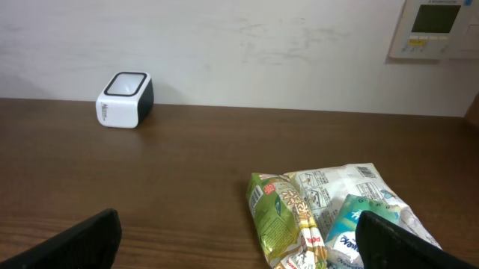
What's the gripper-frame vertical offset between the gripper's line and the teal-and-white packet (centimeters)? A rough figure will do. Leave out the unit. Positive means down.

10

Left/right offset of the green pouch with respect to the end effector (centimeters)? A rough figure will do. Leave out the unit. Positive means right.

5

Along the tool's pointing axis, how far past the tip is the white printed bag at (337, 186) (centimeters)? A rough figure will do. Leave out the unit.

17

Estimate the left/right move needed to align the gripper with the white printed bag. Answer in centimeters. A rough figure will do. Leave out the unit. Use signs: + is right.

12

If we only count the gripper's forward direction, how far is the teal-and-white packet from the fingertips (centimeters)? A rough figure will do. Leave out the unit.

9

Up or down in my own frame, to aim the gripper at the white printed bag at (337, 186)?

down

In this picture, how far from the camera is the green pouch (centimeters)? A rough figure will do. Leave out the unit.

26

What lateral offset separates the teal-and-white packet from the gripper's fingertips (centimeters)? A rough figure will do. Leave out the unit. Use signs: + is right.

10

